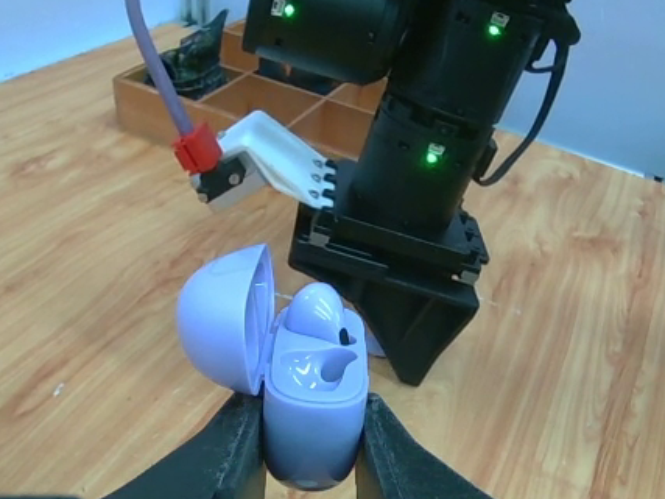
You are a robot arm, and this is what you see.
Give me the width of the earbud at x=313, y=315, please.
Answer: 0.012 metres
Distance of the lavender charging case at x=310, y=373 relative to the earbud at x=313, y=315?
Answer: 0.017 metres
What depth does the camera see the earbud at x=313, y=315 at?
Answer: 0.132 metres
